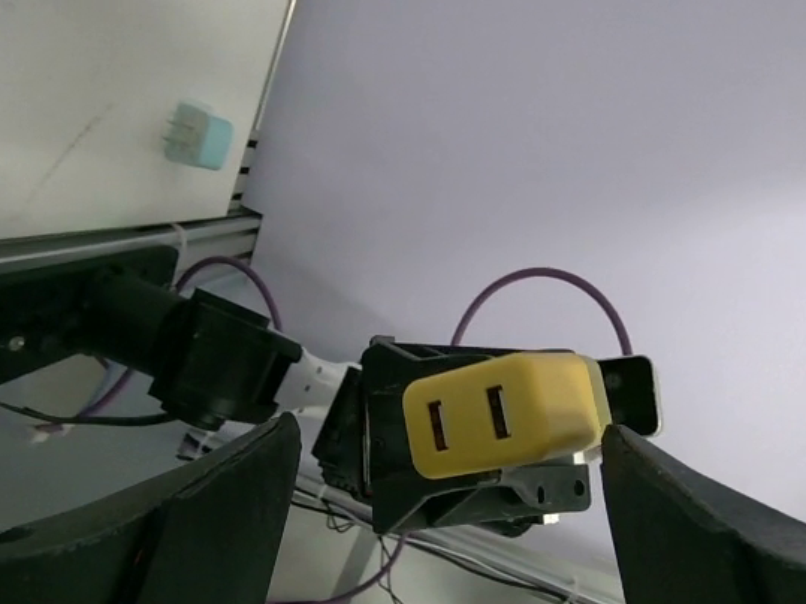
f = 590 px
> If the camera had to dodge the pale blue adapter @ (x=193, y=135), which way should it dodge, right or left?
Right
> If a flashlight at the plug @ (x=504, y=414) were aimed straight at the pale blue adapter @ (x=193, y=135), which way across the photo would its beam point, right or left?
Left
